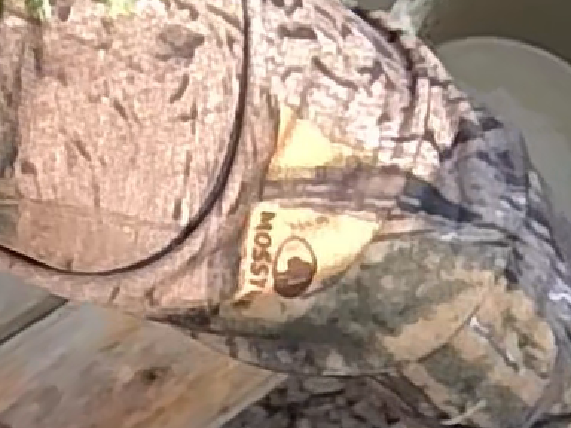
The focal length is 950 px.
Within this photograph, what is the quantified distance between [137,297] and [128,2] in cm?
6.6

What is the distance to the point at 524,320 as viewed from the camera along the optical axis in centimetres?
24.4

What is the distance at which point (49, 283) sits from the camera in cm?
21.6

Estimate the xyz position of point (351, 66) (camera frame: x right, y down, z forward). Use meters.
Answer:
(0.014, -0.033, 0.214)

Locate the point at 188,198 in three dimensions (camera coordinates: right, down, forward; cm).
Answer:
(-2.1, -0.3, 20.1)

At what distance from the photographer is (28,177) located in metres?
0.19

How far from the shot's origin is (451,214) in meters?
0.23

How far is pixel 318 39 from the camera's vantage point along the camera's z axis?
0.21 metres

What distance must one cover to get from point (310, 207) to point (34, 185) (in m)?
0.06

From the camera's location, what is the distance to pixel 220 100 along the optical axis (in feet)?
0.64

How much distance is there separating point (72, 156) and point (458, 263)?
0.10 meters

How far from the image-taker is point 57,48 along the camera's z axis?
6.92 inches

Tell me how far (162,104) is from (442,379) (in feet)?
0.34

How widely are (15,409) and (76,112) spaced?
508 millimetres

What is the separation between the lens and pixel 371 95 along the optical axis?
21.6 cm

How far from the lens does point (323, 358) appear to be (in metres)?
0.24

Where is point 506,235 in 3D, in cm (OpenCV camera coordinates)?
(5.0, 0.5, 23.3)
